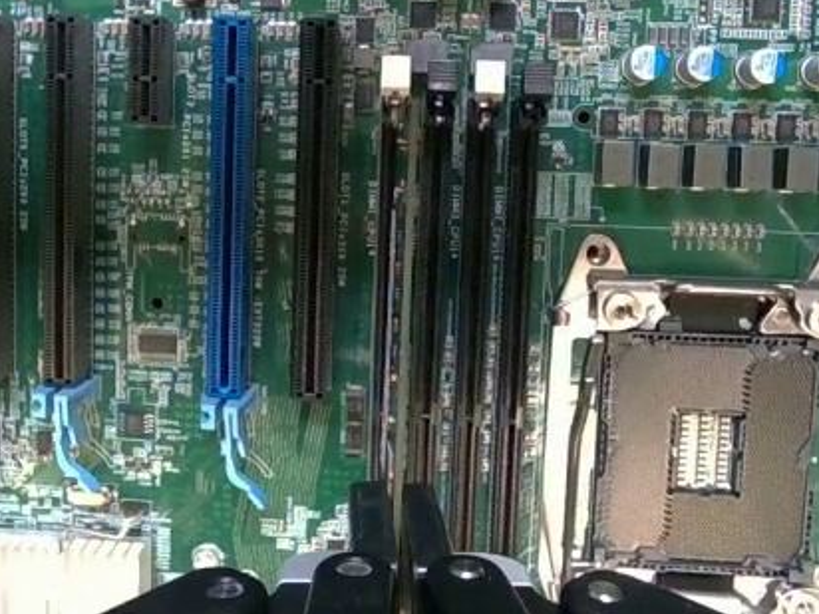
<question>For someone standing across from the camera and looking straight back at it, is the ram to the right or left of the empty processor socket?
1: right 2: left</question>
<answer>1</answer>
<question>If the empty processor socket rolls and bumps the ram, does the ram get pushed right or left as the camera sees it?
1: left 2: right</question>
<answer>1</answer>
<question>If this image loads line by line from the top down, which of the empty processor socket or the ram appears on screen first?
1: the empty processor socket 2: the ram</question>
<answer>2</answer>
